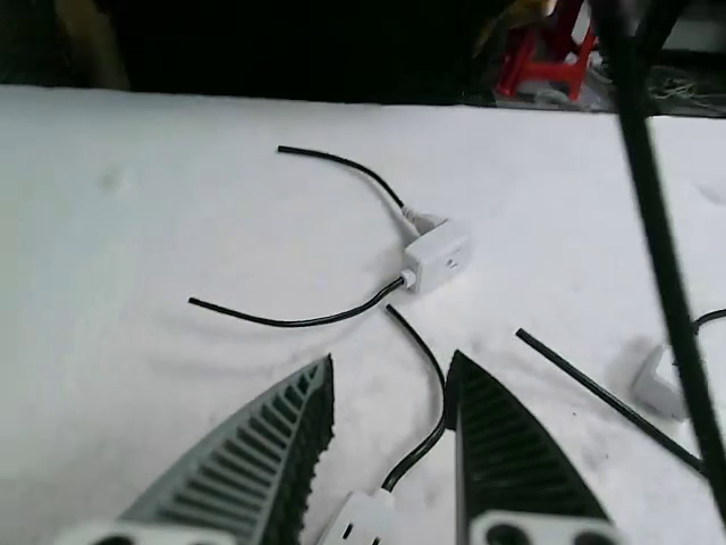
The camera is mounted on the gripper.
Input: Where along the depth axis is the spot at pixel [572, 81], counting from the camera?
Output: 74.7 inches.
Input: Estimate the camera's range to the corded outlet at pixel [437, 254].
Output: 12.4 inches.
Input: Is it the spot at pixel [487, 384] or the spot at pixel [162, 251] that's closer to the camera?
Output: The spot at pixel [487, 384].
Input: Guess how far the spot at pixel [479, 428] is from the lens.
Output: 4.0 inches.
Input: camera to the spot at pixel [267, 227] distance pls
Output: 13.7 inches.
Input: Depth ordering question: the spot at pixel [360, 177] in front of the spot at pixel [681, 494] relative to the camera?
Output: No.
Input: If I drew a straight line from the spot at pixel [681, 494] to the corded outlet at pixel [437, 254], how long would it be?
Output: 6.9 inches.
